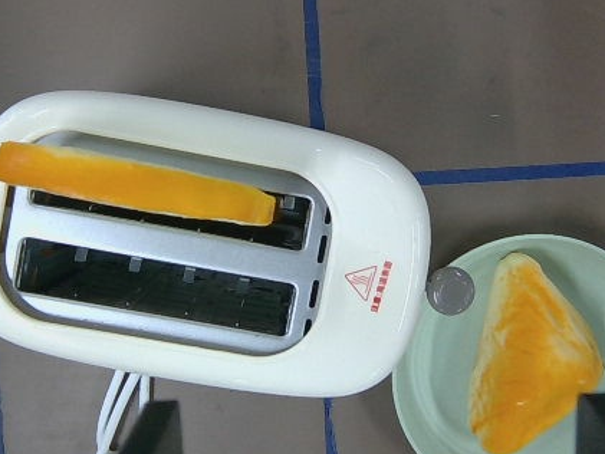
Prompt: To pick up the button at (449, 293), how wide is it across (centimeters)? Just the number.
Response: 2.4

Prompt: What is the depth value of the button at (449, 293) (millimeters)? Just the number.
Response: 335

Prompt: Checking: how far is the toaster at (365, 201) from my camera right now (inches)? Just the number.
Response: 12.3

